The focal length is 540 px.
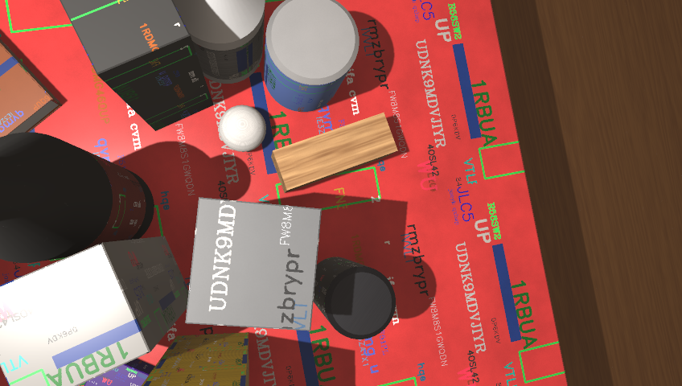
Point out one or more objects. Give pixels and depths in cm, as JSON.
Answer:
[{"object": "block", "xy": [333, 152], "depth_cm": 49.0}, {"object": "box", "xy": [89, 312], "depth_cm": 29.3}, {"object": "can", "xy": [308, 52], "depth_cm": 42.4}, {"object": "ball", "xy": [242, 128], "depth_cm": 47.9}]

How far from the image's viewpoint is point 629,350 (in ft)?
4.337

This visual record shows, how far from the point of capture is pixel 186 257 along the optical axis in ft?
1.660

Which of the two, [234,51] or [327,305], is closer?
[327,305]

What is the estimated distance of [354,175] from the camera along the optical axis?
536 mm

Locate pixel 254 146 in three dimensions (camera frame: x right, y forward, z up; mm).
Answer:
(-79, 495, 42)

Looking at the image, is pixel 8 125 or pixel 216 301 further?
pixel 8 125

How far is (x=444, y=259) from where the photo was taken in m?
0.545

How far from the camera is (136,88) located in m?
0.374

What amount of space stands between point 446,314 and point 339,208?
15.1cm

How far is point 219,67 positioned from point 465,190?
0.267 meters

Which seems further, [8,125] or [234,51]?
[8,125]

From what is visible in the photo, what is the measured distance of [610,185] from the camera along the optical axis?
1.341 m

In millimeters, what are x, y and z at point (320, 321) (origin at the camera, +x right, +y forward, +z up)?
(-20, 522, -123)

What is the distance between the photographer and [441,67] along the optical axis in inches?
21.93

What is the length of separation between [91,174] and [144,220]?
15.5 cm

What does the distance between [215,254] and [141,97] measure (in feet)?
0.501

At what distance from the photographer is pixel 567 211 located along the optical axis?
1.319 meters
